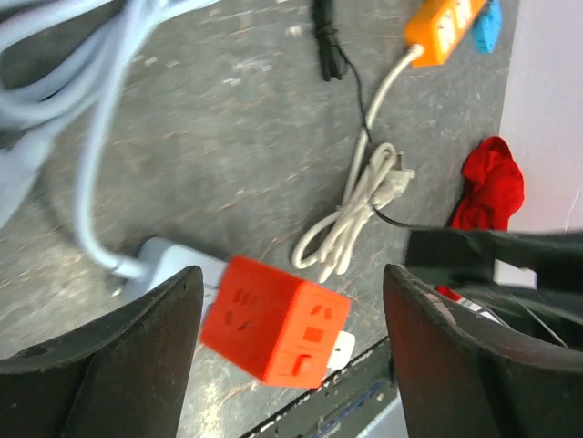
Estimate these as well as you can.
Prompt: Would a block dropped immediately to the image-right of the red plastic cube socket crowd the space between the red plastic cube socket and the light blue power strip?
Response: yes

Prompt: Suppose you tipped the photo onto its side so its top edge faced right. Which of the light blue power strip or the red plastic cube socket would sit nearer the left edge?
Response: the red plastic cube socket

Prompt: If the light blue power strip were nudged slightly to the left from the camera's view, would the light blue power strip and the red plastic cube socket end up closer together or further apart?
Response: closer together

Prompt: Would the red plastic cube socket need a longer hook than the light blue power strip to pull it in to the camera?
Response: no

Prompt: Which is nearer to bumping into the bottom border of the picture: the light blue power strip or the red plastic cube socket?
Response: the red plastic cube socket

